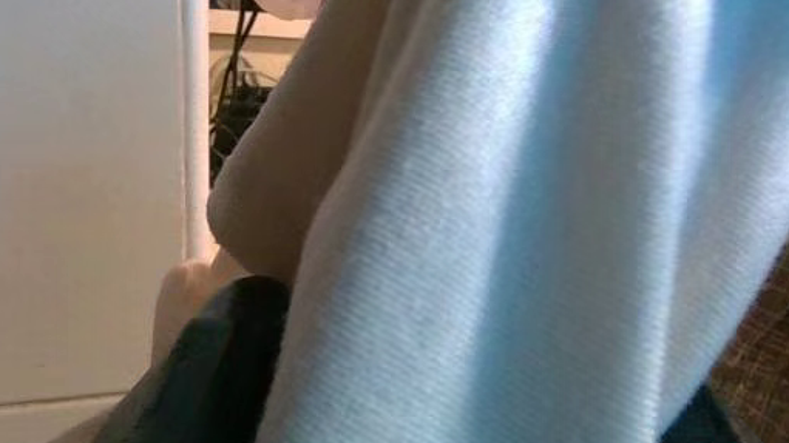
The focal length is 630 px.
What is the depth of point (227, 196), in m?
0.095
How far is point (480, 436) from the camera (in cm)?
5.6
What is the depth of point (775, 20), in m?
0.061
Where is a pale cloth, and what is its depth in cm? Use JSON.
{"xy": [465, 261], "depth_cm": 5.6}
